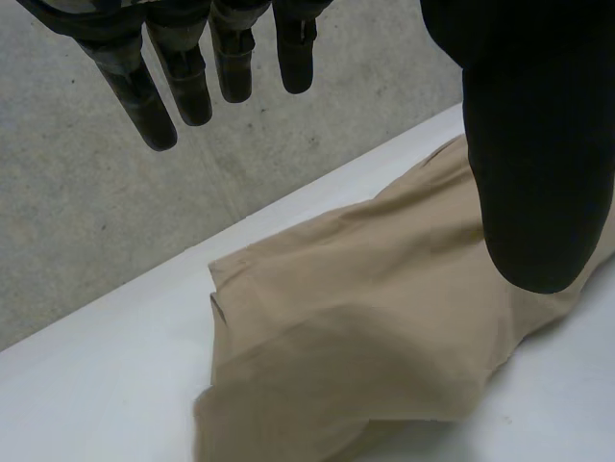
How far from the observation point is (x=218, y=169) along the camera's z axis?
27.27 inches

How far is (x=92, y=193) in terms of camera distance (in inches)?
23.75

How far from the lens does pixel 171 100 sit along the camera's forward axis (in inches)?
25.06

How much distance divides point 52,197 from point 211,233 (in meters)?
0.255

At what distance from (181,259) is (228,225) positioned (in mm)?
109

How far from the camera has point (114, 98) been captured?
601 millimetres

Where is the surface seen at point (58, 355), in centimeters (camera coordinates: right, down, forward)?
(-34.4, 16.7, 51.4)

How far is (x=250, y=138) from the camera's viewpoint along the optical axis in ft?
2.336

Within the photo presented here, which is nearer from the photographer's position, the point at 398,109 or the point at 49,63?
the point at 49,63

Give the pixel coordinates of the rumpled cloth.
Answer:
(365, 336)

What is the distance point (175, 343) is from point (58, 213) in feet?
1.016

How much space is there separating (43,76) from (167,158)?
0.205 meters

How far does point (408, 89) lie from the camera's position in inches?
34.29

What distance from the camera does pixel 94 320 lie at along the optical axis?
0.566 meters

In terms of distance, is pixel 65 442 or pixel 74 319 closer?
pixel 65 442

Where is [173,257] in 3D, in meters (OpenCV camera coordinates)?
(-0.239, 0.041, 0.668)

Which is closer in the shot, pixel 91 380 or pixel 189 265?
pixel 91 380

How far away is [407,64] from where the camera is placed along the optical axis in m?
0.861
